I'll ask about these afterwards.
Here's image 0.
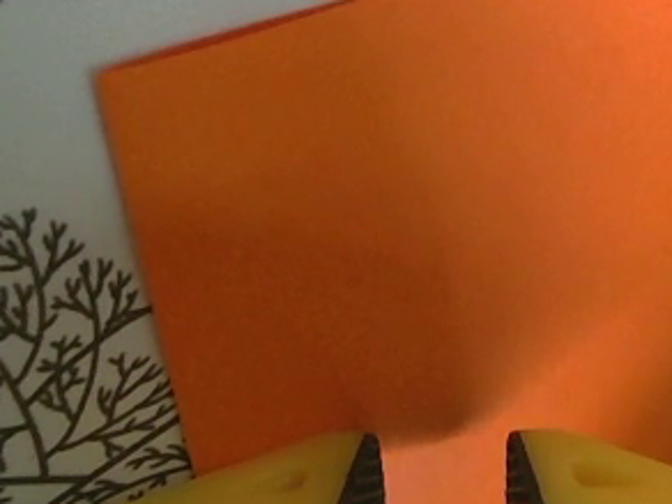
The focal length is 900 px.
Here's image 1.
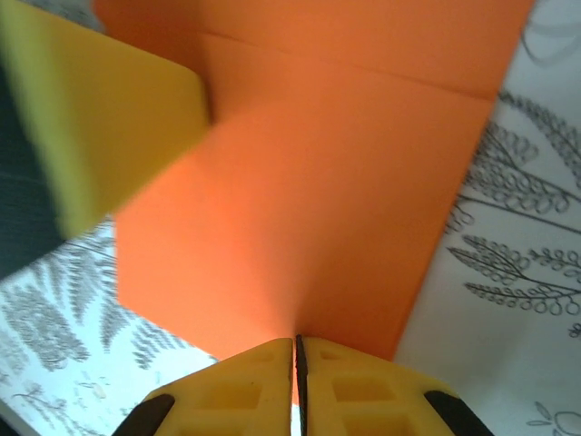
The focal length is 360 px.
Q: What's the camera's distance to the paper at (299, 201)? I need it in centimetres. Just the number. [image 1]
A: 8.0
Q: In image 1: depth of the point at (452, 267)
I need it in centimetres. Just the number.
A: 6.9
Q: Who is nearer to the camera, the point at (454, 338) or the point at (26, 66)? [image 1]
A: point at (26, 66)
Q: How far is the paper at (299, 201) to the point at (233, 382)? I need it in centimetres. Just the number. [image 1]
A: 4.0
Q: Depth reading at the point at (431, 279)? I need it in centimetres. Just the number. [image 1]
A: 7.2
